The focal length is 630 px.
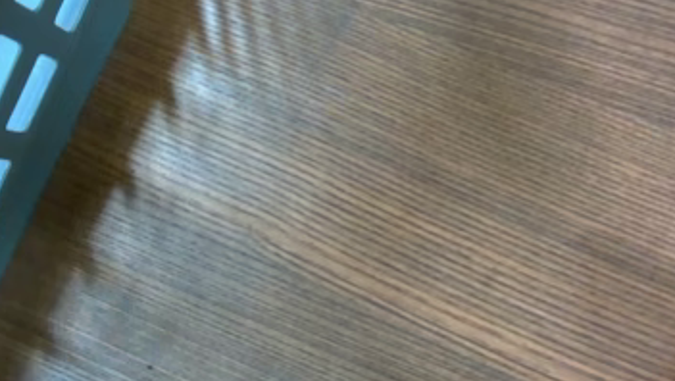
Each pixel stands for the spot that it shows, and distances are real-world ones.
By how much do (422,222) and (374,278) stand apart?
2.7 cm

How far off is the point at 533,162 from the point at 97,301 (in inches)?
6.96

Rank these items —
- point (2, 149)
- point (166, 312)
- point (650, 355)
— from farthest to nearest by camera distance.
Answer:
point (166, 312)
point (650, 355)
point (2, 149)

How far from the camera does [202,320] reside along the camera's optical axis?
0.787ft

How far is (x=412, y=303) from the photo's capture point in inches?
9.07

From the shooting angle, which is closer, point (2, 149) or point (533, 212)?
point (2, 149)

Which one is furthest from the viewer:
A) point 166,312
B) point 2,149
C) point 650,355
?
point 166,312

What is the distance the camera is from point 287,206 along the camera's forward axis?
0.784 feet

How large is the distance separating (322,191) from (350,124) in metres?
0.028

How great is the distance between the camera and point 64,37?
204mm

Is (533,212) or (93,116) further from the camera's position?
(93,116)

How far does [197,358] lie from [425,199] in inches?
4.23

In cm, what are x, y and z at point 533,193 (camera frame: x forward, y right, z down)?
(22.8, 7.1, 0.1)

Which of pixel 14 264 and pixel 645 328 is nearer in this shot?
pixel 645 328

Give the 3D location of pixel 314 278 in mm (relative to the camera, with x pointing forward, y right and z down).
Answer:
(236, -9, 33)

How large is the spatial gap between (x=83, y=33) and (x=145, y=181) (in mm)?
61

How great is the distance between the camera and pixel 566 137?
22.8cm

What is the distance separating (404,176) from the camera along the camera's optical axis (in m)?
0.234

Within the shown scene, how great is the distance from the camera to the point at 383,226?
234 mm

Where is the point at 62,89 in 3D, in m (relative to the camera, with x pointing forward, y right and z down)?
(0.222, -0.099, -0.036)

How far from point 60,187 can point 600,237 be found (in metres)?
0.209

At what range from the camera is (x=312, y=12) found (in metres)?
0.243

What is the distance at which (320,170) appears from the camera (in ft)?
0.782
